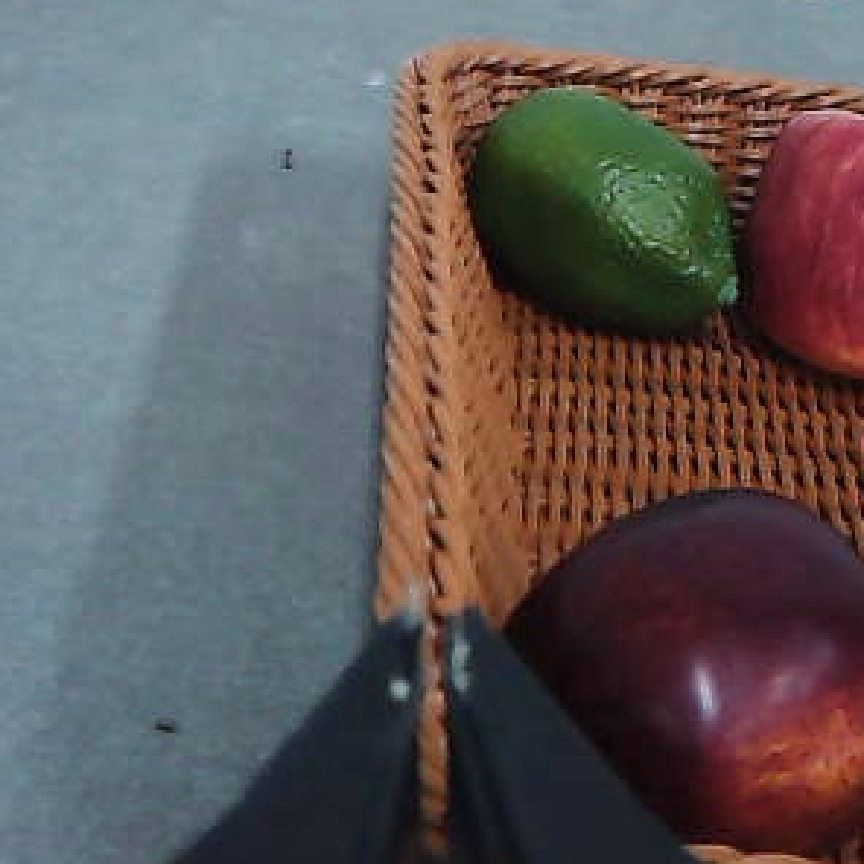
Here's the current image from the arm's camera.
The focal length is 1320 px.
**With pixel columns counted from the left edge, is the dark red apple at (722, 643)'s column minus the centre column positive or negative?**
positive

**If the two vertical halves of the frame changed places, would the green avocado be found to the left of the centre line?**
yes

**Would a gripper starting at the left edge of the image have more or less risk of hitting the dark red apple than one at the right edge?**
less

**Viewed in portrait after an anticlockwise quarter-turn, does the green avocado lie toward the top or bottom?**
top

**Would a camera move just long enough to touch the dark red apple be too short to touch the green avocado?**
yes

